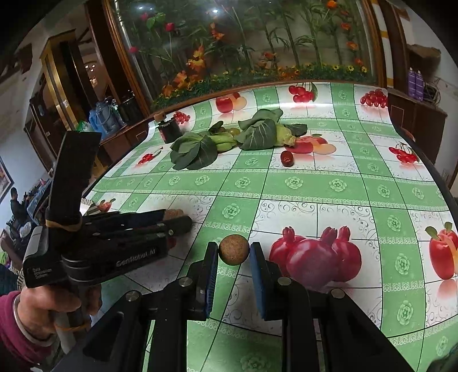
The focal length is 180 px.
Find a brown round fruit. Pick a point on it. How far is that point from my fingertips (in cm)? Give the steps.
Where the fingertips would meet: at (232, 252), depth ≈ 12.9 cm
Brown round fruit: at (234, 247), depth ≈ 11.8 cm
Forward = object depth - fingertip depth = 11.8 - 12.9 = -1.1 cm
Right of the fingertips ≈ 0.2 cm
Down from the fingertips ≈ -0.7 cm
Straight-line distance = √(forward² + right² + down²) = √((-1.1)² + 0.2² + (-0.7)²) = 1.3 cm
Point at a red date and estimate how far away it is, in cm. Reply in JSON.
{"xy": [286, 158], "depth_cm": 23.6}
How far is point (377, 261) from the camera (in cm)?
11.5
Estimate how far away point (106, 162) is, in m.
1.765
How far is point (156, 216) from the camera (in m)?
0.205
